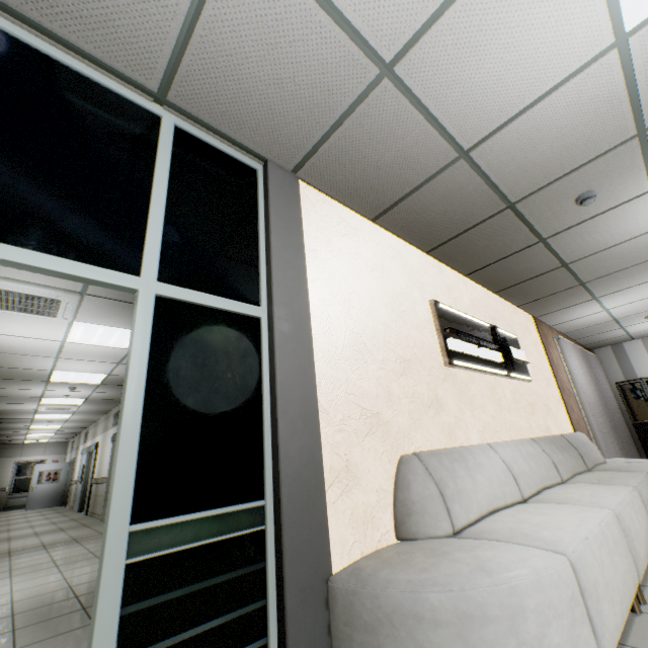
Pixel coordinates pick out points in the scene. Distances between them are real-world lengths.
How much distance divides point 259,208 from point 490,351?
10.6 ft

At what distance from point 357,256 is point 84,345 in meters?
5.31

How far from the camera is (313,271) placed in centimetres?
244

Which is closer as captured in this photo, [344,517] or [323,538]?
[323,538]

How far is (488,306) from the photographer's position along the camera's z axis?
4.87m

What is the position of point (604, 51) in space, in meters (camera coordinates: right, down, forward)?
(1.74, -1.69, 2.01)

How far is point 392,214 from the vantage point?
3211 mm

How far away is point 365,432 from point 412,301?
1.61m

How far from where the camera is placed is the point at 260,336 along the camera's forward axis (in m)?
2.01

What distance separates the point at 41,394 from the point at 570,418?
11985mm

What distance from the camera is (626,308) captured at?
648 centimetres

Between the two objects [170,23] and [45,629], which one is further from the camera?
[45,629]

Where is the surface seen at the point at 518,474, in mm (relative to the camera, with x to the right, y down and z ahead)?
(1760, 1358, 2926)

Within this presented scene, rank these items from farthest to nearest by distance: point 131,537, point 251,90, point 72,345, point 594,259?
1. point 72,345
2. point 594,259
3. point 251,90
4. point 131,537

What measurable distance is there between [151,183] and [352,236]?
168 cm

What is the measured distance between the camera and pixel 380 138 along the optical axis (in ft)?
7.91

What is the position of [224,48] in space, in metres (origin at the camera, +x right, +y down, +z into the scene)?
(-0.55, -1.53, 1.80)

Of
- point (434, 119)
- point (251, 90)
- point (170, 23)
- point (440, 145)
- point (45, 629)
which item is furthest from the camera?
point (45, 629)

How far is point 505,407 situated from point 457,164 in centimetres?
291

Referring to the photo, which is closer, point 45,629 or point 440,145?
point 440,145

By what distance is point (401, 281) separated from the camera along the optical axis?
3.31 m

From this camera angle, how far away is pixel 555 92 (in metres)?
2.21

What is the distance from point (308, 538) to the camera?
5.42 ft
